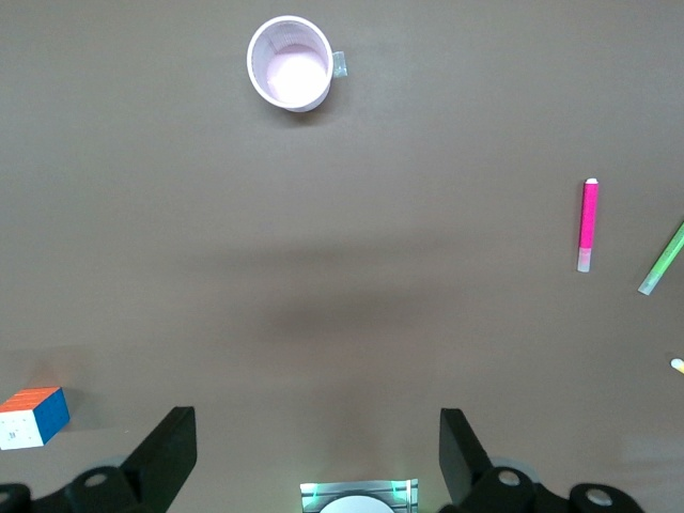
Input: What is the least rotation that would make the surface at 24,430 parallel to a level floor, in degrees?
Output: 4°.
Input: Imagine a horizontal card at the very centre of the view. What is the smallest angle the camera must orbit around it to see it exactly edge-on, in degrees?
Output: 74°.
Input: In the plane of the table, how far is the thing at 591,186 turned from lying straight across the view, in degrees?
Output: 84°.
